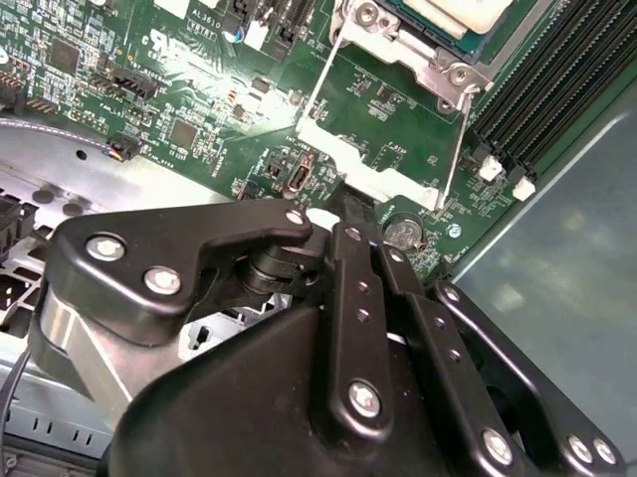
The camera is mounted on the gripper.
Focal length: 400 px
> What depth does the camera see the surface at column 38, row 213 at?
21.8cm.
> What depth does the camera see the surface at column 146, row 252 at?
7.7cm.
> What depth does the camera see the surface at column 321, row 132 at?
18.1cm.
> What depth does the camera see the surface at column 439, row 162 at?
19.1cm.
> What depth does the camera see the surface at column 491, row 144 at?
17.7cm.
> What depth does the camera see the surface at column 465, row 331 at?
11.4cm.
